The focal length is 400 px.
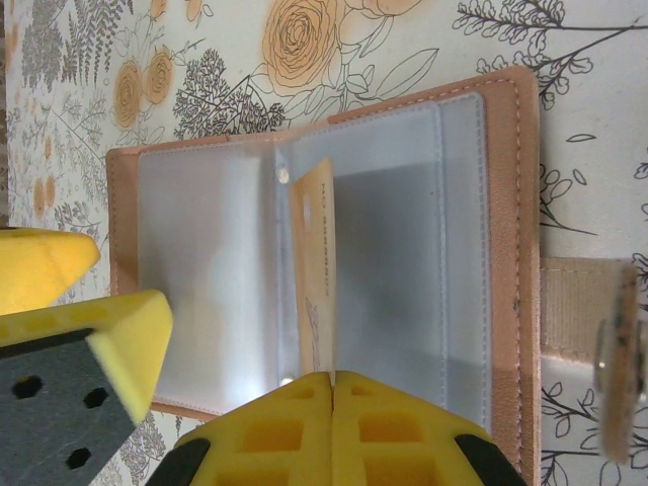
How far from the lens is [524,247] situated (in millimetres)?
86

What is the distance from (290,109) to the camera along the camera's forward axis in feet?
0.458

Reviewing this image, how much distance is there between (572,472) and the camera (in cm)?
8.3

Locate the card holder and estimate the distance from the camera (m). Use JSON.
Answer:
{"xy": [503, 253], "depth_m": 0.089}

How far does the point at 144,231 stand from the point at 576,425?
151mm

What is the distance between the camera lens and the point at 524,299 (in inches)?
3.41

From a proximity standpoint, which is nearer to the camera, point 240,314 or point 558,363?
point 558,363

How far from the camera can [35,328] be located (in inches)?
4.15

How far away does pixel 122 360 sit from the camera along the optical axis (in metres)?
0.112

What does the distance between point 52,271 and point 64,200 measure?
0.163 meters

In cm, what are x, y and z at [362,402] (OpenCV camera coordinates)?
(0.7, 3.0, 7.5)

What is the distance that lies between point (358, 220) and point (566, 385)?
0.064 m

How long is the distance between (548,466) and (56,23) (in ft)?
1.415

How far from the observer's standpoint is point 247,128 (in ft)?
0.512

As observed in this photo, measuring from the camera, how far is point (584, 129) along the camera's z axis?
0.081 meters

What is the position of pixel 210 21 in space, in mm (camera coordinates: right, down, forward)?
(-51, -97, 172)

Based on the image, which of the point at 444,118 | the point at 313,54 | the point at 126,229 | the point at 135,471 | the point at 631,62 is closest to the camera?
the point at 631,62

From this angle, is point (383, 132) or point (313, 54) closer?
point (383, 132)
